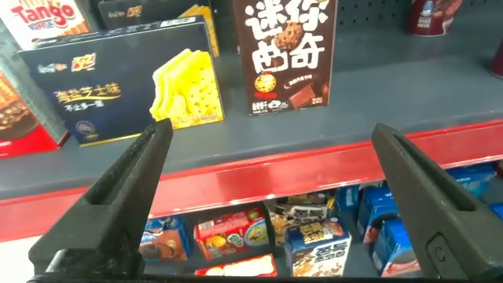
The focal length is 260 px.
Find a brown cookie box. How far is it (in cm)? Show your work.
Location: (287, 51)
Edge pixels: (241, 57), (332, 57)
Apparent size = 332 − 241 = 91 px
True size ≈ 9.2 cm
Depth = focal length × true size ÷ apparent size = 260 × 9.2 ÷ 91 = 26.3 cm
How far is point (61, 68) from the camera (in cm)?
23.6
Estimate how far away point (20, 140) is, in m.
0.269
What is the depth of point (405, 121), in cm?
26.6
